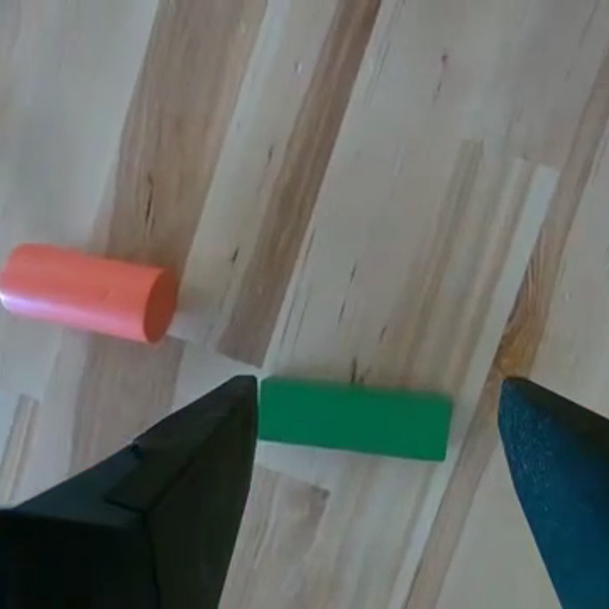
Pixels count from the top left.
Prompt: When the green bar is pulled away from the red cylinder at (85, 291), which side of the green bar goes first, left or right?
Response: right

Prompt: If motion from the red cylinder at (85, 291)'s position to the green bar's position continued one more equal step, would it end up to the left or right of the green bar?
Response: right

